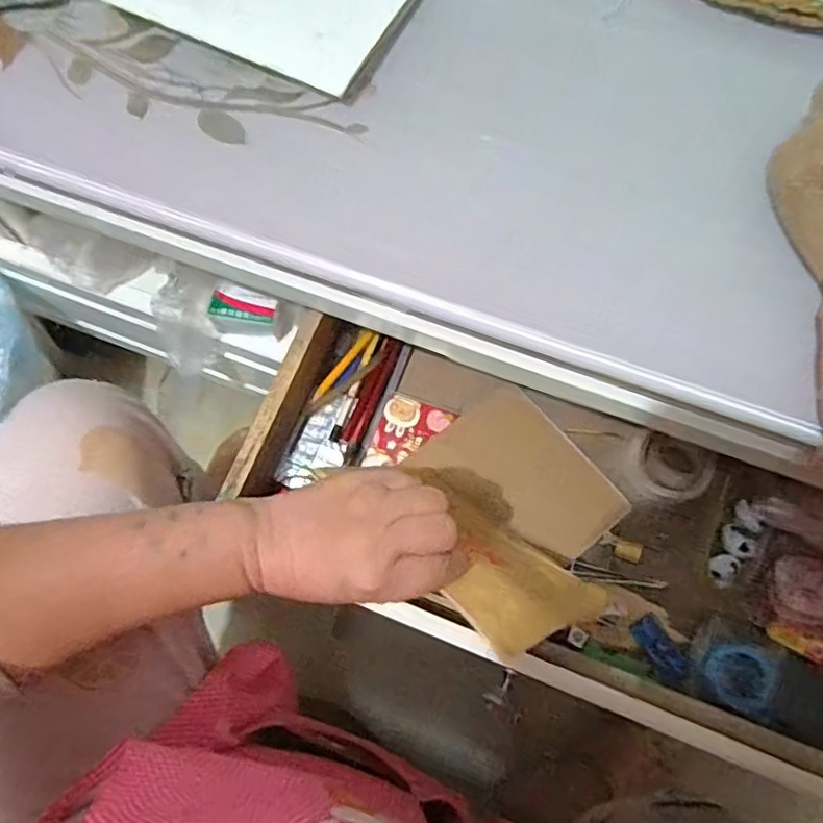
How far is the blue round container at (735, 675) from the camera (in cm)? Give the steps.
Edge pixels: (701, 677), (780, 677)
True size ≈ 5.8 cm
Size in pixels = 780 - 701 = 79 px
Focal length ≈ 640 px
Depth = focal length × true size / size in pixels = 640 × 5.8 / 79 = 47.0 cm
